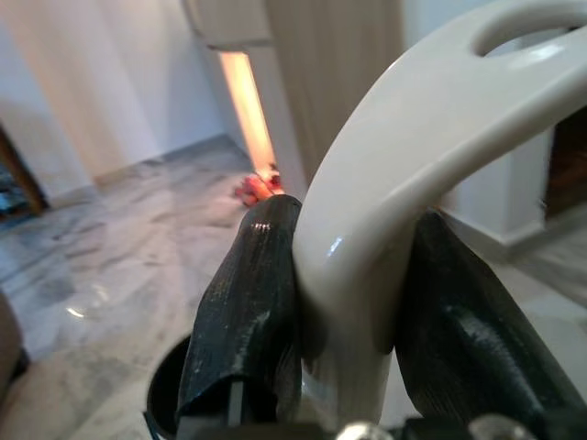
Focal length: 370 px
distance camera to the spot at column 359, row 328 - 2.6 in
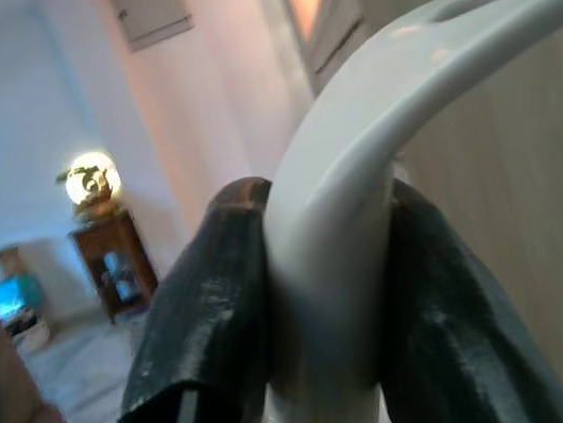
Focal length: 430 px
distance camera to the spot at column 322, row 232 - 2.3 in
